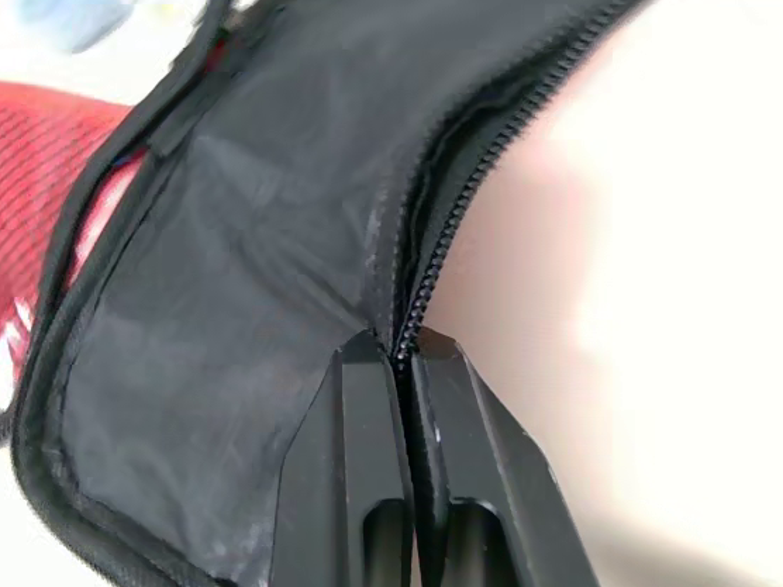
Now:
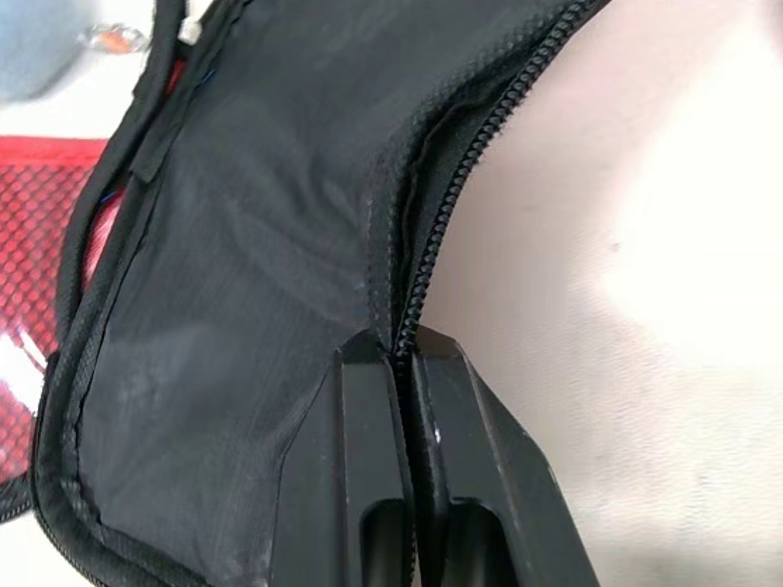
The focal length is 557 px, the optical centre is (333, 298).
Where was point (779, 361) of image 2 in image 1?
out of view
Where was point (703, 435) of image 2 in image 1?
out of view
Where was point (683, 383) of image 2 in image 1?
out of view
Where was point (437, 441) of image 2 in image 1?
on the gripper
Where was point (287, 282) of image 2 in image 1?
moved
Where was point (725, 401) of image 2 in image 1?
out of view
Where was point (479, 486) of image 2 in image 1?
on the gripper
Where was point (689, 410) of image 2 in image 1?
out of view
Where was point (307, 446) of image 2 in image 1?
on the gripper
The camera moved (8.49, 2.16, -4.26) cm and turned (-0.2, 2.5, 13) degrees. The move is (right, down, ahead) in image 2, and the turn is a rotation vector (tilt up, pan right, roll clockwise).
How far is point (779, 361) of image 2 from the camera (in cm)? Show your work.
Same point in image 1: out of view, so can't triangulate
Depth ≈ 11.1 cm
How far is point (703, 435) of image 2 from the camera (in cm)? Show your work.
Same point in image 1: out of view, so can't triangulate
Depth ≈ 10.9 cm
